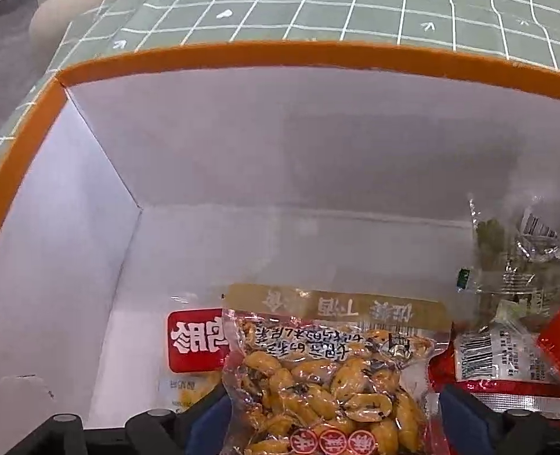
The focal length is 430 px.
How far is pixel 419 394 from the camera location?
0.132 meters

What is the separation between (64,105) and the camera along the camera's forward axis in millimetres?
176

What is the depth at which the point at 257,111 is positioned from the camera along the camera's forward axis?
0.181m

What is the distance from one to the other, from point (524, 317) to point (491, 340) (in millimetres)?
18

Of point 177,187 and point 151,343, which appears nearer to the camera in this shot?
point 151,343

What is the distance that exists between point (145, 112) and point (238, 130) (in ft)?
0.145

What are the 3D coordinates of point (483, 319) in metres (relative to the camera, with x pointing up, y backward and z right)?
(-0.038, -0.169, 0.088)

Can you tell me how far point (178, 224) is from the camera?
24.5cm

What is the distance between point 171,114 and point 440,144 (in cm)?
11.9

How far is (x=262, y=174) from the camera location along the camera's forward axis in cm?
21.7

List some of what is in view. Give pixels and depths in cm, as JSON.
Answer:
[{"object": "red-and-white packet", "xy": [191, 349], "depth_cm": 17.7}, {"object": "red packet", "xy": [510, 360], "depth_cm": 15.7}, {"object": "orange-rimmed box", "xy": [370, 53], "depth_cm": 14.9}]

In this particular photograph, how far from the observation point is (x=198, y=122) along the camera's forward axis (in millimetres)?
191

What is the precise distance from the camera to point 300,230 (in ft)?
0.756

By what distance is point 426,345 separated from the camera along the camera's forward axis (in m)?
0.145

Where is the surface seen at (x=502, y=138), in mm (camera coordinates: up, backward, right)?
(40, -163, 91)

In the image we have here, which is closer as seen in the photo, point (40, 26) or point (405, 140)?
point (405, 140)

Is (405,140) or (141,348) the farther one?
(141,348)

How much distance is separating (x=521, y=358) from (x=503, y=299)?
0.027 m
